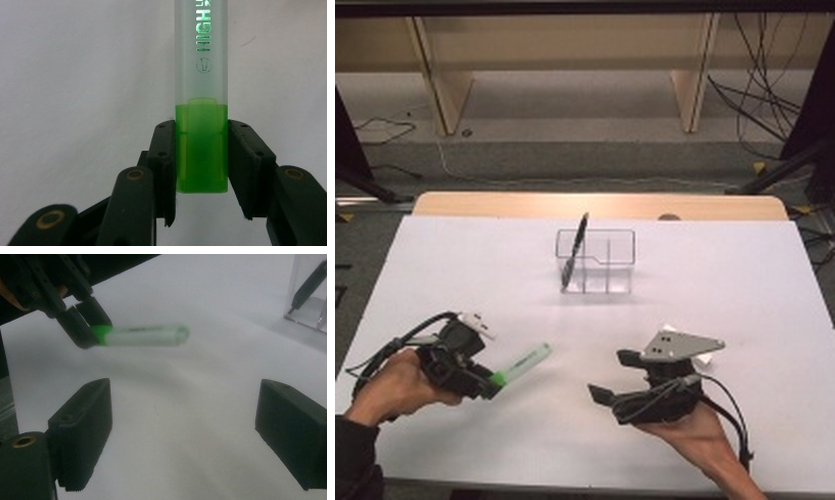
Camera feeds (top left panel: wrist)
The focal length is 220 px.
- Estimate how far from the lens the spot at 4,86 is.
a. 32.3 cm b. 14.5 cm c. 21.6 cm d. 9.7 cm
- b
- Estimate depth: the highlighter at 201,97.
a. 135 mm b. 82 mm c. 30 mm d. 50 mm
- b
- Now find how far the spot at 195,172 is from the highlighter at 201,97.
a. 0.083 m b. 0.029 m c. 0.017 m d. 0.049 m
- b
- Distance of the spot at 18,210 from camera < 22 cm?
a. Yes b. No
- a
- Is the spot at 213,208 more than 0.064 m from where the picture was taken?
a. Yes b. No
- a
